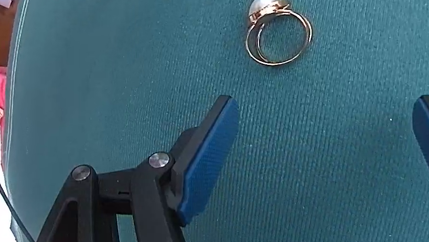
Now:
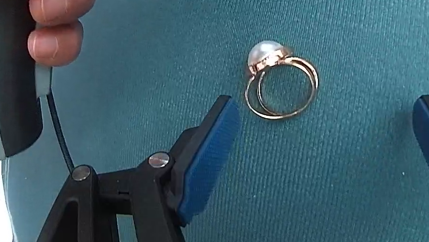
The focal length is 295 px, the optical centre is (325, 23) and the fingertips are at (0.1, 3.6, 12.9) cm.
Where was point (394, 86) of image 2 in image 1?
[381, 36]
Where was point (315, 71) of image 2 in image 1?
[309, 23]
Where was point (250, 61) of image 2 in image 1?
[250, 12]
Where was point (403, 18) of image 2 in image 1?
out of view
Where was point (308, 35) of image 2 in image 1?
out of view
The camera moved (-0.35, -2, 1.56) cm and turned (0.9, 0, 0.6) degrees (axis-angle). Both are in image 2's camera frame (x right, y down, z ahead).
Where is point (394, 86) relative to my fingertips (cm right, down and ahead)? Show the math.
Match in image 1: (381, 36)
Lens distortion: small
Without the rotation = (381, 36) rotated by (-0.9, 0, -0.6) degrees = (381, 40)
Disparity in y = 40 − 86 = -46 px
Pixels from centre = 40 − 23 = 17 px
Depth = (focal length × move down − pixels from centre × move ahead) / disparity = (295 × (-2) − 17 × 1.56) / (-46) = (-590 − 26.52) / (-46) = -616.52 / (-46) = 13.4 cm
Right of the camera ≈ 3.2 cm
Down from the camera ≈ 3.0 cm
Offset = (right, down, depth) − fingertips = (3.2, 3.0, 13.4) − (0.1, 3.6, 12.9) = (3.1, -0.6, 0.5) cm
Would closing now pinch that exact spot? maybe
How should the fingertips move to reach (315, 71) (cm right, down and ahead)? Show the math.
Match in image 1: (309, 23)
Lens distortion: small
Without the rotation = (309, 23) rotated by (-0.9, 0, -0.6) degrees = (309, 28)
Disparity in y = 28 − 71 = -43 px
Pixels from centre = 28 − 23 = 5 px
Depth = (focal length × move down − pixels from centre × move ahead) / disparity = (295 × (-2) − 5 × 1.56) / (-43) = (-590 − 7.8) / (-43) = -597.8 / (-43) = 13.9 cm
Right of the camera = (x − centre x) × depth / focal length = (315 − 325) × 13.9 / 295 = -0.5 cm
Down from the camera = (y − centre y) × depth / focal length = (71 − 23) × 13.9 / 295 = 2.3 cm
Offset = (right, down, depth) − fingertips = (-0.5, 2.3, 13.9) − (0.1, 3.6, 12.9) = (-0.6, -1.3, 1.0) cm
Would closing now pinch that exact spot? maybe
